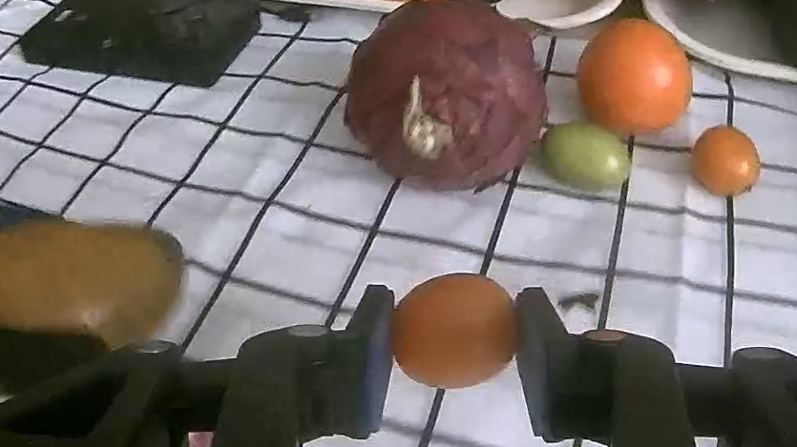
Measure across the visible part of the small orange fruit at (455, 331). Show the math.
Physical span ≈ 2.2 cm
Edges: (455, 274), (455, 389)
Apparent span = 389 − 274 = 115 px
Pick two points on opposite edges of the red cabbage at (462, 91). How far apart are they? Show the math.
Physical span ≈ 7.7 cm
Edges: (344, 112), (542, 78)
Apparent span = √((542 − 344)² + (112 − 78)²) = 201 px
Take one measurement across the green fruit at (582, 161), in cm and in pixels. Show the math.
Physical span ≈ 2.7 cm
Edges: (574, 189), (595, 125)
Apparent span = √((595 − 574)² + (189 − 125)²) = 67 px
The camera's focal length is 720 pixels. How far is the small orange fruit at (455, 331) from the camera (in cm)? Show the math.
Depth = focal length × physical span / apparent span = 720 × 2.2 / 115 = 13.8 cm
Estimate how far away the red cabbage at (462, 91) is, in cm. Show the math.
Depth = focal length × physical span / apparent span = 720 × 7.7 / 201 = 27.6 cm
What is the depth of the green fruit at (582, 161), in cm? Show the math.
Depth = focal length × physical span / apparent span = 720 × 2.7 / 67 = 29.0 cm
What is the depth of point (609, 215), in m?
0.28
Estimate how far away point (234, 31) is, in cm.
37.8
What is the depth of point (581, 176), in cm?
28.5
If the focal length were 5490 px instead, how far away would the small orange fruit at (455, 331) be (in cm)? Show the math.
Depth = focal length × physical span / apparent span = 5490 × 2.2 / 115 = 105.0 cm
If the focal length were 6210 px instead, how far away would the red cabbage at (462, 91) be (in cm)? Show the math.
Depth = focal length × physical span / apparent span = 6210 × 7.7 / 201 = 237.9 cm
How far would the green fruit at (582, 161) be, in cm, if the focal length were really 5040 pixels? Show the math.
Depth = focal length × physical span / apparent span = 5040 × 2.7 / 67 = 203.1 cm
